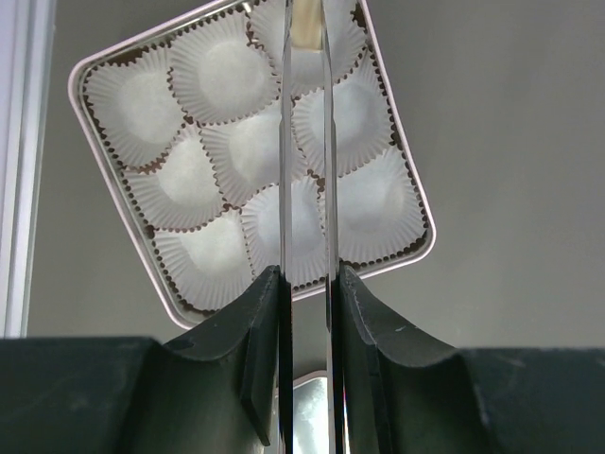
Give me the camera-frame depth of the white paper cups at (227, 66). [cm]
23.4
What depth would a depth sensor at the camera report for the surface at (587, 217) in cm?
27.1
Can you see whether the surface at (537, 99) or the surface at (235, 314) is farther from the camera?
surface at (537, 99)
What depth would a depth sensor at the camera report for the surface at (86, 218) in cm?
29.5
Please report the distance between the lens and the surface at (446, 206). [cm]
27.6
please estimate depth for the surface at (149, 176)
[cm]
25.3
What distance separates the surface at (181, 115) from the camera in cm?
24.0
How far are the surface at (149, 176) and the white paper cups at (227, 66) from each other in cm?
9.0
